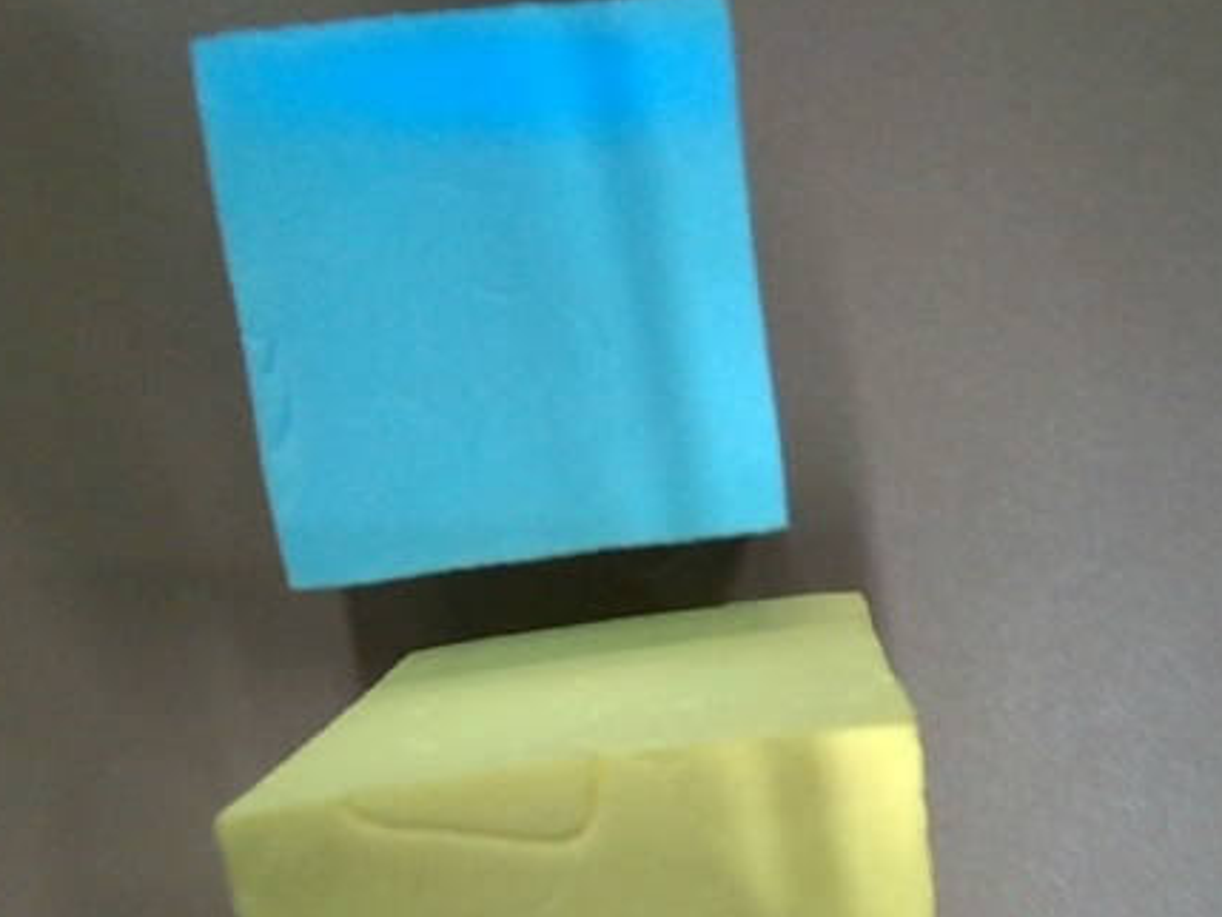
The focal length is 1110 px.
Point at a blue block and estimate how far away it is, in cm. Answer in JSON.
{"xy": [485, 206], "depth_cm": 11.9}
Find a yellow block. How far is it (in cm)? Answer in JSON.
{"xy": [585, 895], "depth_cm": 9.9}
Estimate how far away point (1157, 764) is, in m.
0.189
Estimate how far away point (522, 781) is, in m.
0.097
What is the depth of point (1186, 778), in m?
0.189
